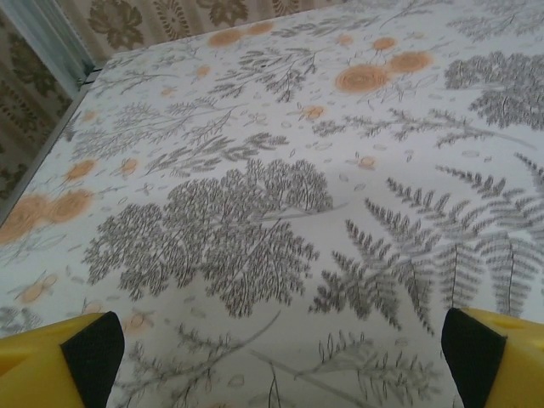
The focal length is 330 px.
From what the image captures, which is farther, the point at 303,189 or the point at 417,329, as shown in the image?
the point at 303,189

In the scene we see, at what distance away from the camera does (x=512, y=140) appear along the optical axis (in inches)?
7.59

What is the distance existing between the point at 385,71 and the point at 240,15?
0.755 feet

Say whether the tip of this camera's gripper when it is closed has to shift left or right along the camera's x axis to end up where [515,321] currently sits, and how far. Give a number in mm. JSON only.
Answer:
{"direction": "right", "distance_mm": 56}

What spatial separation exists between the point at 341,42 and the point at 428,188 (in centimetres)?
18.9

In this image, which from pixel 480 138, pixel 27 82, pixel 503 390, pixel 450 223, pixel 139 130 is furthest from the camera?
pixel 27 82

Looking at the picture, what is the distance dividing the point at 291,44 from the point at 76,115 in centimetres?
22.5

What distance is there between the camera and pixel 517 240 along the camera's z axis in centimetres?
15.5

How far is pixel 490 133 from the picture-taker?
0.199 m

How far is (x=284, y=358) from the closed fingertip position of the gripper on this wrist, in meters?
0.060

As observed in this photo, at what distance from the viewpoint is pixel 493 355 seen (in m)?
0.073

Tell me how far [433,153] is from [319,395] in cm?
14.9

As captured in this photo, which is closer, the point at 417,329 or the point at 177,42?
the point at 417,329

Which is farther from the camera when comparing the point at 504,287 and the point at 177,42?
the point at 177,42

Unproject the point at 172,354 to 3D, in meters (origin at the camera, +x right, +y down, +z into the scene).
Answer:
(-0.048, 0.071, 0.155)

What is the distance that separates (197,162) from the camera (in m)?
0.240

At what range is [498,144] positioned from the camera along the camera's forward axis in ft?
0.634

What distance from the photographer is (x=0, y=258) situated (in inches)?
8.68

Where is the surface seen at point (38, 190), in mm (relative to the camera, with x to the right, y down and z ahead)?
(-188, -11, 260)

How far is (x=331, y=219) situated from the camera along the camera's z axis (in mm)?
184

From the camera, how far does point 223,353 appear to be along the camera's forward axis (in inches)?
5.94

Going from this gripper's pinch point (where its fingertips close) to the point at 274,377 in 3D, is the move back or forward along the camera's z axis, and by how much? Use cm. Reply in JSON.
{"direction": "forward", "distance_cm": 4.6}

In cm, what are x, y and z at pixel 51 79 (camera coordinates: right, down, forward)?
(-28.3, -15.9, 41.5)

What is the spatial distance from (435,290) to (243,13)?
15.29 inches

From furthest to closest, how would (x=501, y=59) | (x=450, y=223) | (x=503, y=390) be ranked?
1. (x=501, y=59)
2. (x=450, y=223)
3. (x=503, y=390)

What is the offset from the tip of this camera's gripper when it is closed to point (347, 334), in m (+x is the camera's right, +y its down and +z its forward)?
(0.030, 0.023, 0.051)

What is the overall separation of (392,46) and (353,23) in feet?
0.212
